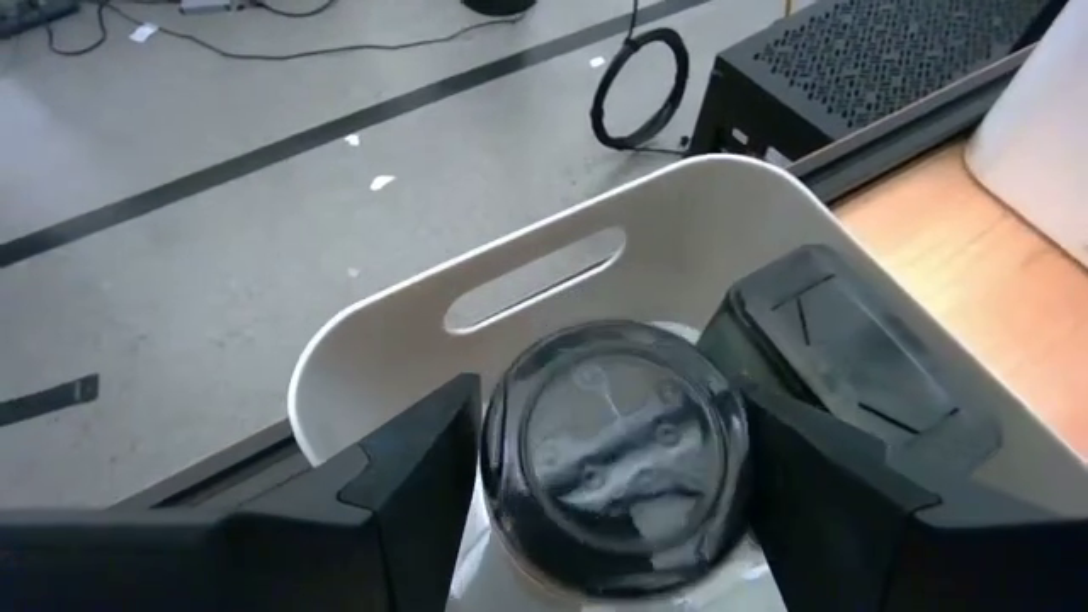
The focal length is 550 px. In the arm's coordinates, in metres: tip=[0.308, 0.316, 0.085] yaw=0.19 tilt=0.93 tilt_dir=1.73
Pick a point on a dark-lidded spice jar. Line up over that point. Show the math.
Dark-lidded spice jar: pixel (616, 446)
Going straight down, the gripper lands at: (599, 407)
Error right in the image ≈ -0.001 m
Error up in the image ≈ -0.017 m
Image right, in the arm's axes = (cos(yaw), sin(yaw)) = (cos(0.19), sin(0.19)) = (0.982, 0.189)
Image up, in the arm's axes = (-sin(yaw), cos(yaw)) = (-0.189, 0.982)
Move = error right × image right + error up × image up = -0.001 × (0.982, 0.189) + (-0.017) × (-0.189, 0.982) = (0.002, -0.017) m
Goal = tip + move = (0.308, 0.316) + (0.002, -0.017) = (0.310, 0.299) m
Distance to move = √(0.002² + (-0.017)²) = 0.017 m
Lined up before moving (within 0.02 m)? 0.017 < 0.02, so yes
